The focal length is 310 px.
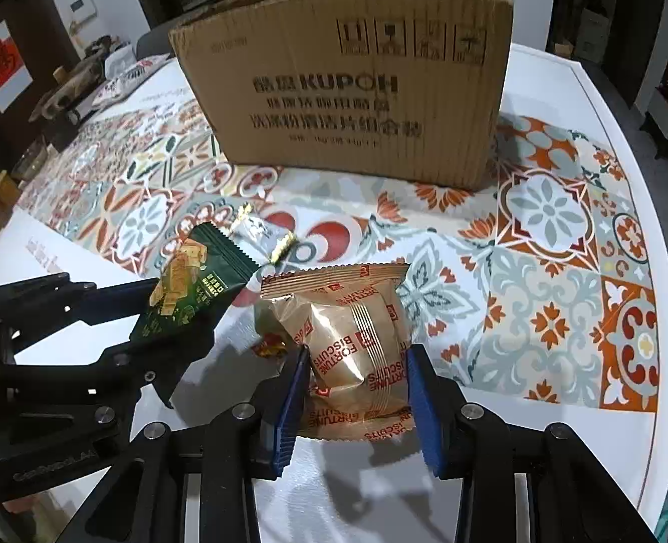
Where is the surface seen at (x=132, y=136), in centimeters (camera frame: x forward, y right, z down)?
(40.6, -34.6, -22.5)

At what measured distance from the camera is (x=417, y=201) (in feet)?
0.735

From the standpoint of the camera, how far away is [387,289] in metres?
0.123

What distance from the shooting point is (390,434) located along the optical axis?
104 mm

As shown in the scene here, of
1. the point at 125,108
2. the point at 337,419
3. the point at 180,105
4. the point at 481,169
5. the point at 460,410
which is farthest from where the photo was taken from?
the point at 125,108

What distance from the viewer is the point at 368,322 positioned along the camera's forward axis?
11.0 cm

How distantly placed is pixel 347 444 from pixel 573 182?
278 millimetres

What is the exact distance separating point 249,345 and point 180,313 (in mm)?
67

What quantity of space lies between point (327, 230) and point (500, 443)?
0.187 m

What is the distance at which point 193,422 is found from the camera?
0.171m

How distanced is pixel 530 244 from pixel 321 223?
0.156 meters

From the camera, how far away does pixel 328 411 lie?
0.345 feet

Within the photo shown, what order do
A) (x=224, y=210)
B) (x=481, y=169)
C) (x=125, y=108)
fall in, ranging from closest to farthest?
(x=481, y=169) < (x=224, y=210) < (x=125, y=108)

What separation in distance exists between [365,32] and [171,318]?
18.1 cm

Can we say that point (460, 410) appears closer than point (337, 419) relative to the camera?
Yes

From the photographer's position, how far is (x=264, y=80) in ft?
0.598

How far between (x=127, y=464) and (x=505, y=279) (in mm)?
213

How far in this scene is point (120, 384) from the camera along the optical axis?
0.087m

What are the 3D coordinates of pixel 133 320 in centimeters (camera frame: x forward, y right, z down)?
(21.9, -17.0, 4.1)

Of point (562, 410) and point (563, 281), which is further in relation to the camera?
point (563, 281)

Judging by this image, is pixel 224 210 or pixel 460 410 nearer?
pixel 460 410

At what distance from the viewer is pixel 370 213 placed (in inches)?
8.87

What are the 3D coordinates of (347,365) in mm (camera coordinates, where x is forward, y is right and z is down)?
(103, 4, 32)
